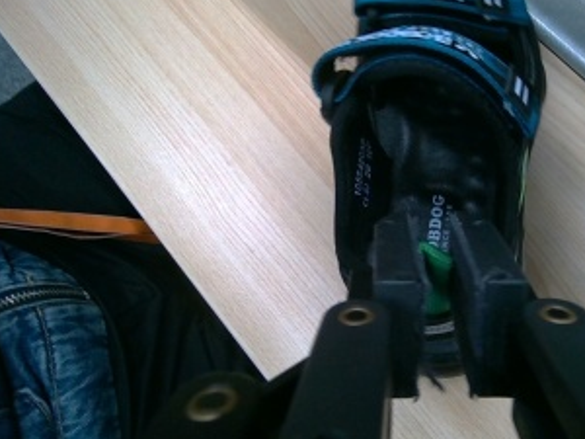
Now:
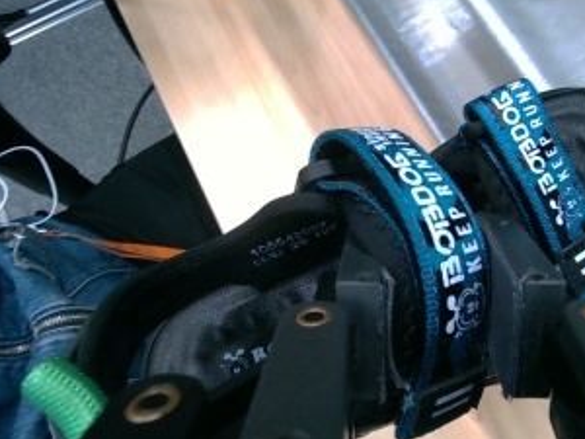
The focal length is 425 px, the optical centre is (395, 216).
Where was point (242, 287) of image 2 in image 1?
moved
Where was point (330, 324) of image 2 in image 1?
on the gripper
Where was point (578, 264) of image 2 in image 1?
moved
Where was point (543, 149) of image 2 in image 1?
moved
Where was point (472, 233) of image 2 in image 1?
moved
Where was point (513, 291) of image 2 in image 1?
on the gripper
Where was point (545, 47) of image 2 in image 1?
out of view
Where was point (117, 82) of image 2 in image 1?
hidden
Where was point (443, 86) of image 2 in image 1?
out of view
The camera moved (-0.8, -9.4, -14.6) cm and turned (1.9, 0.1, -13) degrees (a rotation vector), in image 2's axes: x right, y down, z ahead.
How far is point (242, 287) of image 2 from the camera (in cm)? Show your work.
In image 1: it moved, so can't triangulate
Depth by eye ≈ 9.8 cm
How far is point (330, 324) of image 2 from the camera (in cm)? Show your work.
In image 1: it moves with the camera, so can't triangulate
Depth by eye ≈ 6.7 cm
